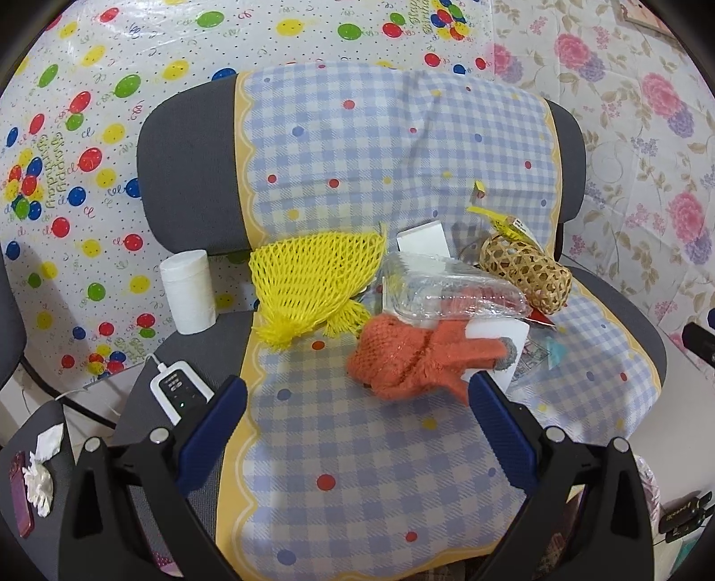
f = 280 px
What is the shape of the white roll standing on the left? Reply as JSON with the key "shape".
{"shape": "cylinder"}

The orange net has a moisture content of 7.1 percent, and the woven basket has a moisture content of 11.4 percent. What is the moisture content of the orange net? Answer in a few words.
7.1 percent

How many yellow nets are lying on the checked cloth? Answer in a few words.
One yellow net

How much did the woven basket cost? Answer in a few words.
Can't tell from the photo

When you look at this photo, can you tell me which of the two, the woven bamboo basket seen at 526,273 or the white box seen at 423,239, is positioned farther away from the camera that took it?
Probably the white box.

